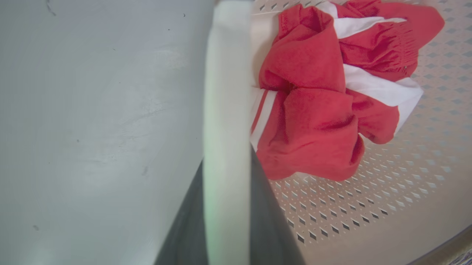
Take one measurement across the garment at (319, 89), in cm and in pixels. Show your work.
Physical size ~ 18.0 cm
Endpoints: (259, 82), (417, 101)
Size in the image = sqrt((417 - 259)**2 + (101 - 82)**2) = 159 px
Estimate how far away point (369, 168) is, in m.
0.246
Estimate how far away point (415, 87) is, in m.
0.188
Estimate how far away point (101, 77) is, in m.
0.207
